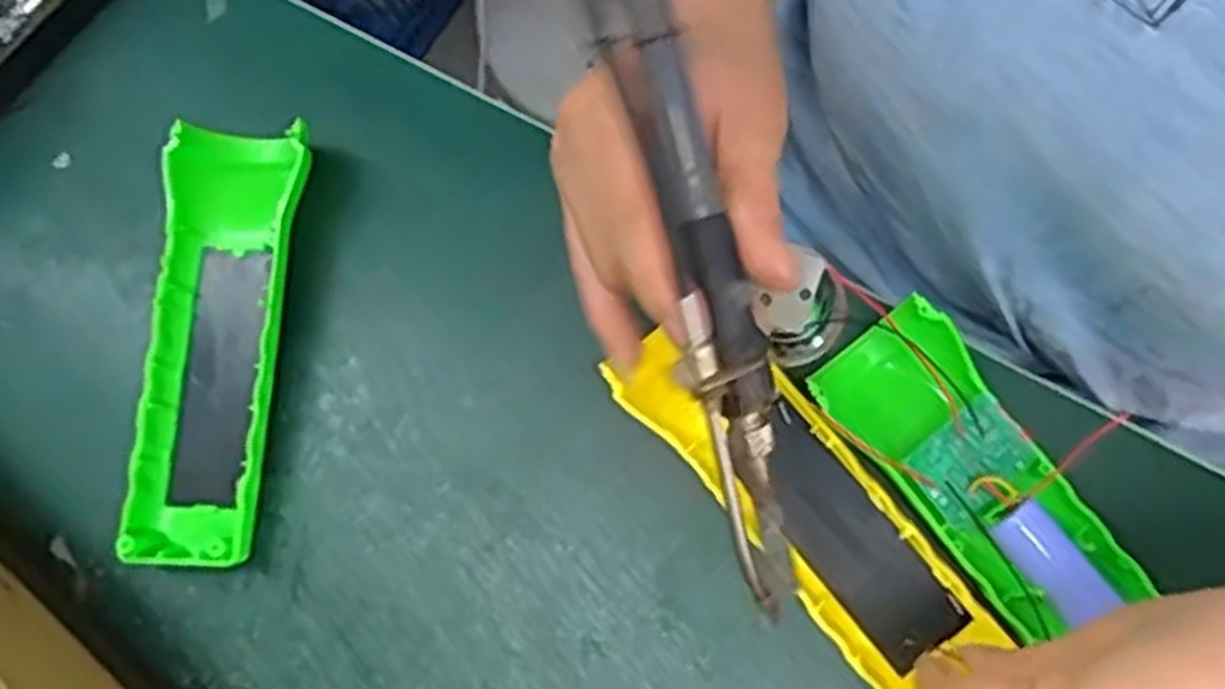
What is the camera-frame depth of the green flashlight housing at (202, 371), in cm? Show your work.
Edge pixels: (238, 134), (188, 569)
True size across the line of sight ≈ 15.6 cm
Size in the image = √((238 − 188)² + (569 − 134)²) = 438 px
Focal length ≈ 990 px
Depth = focal length × true size / size in the image = 990 × 15.6 / 438 = 35.3 cm
